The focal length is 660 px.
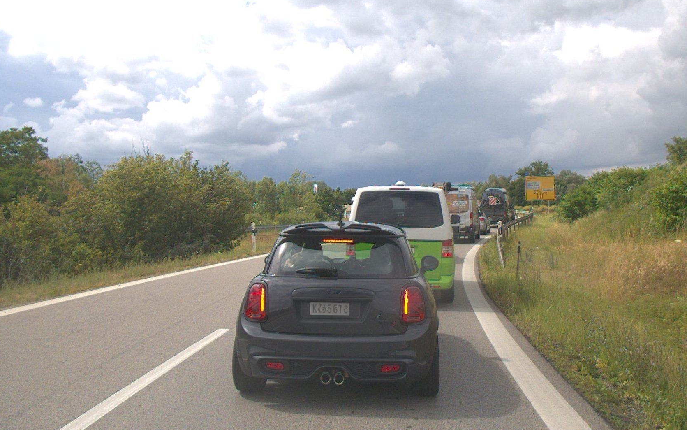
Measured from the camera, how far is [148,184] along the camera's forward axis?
2762 cm

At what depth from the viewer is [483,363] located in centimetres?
683

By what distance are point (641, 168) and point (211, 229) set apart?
4601 centimetres

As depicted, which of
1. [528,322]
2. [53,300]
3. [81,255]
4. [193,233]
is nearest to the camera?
[528,322]

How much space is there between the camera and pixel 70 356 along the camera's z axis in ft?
23.5

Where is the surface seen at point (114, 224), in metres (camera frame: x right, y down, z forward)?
(-9.21, 0.38, 27.06)

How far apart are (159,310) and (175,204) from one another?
19.4 metres

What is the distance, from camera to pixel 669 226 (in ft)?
79.0

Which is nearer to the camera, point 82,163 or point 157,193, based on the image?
point 157,193

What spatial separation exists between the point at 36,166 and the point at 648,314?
7792 centimetres

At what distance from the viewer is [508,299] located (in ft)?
38.1

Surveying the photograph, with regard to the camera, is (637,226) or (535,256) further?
(637,226)

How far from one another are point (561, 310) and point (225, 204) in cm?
2249

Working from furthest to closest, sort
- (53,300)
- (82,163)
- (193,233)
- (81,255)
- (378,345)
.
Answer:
(82,163) > (193,233) > (81,255) > (53,300) > (378,345)

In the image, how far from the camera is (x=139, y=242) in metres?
29.7

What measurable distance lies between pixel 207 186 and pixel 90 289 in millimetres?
17060

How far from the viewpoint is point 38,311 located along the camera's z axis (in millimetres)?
10249

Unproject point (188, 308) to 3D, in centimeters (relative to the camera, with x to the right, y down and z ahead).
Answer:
(-245, 141, 1057)

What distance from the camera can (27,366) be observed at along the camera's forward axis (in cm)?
667

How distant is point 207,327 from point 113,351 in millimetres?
1638

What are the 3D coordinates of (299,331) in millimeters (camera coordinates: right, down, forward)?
(-348, 883, 5327)

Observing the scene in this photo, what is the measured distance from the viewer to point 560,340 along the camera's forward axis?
8.17m

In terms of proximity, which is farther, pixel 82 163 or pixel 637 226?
pixel 82 163
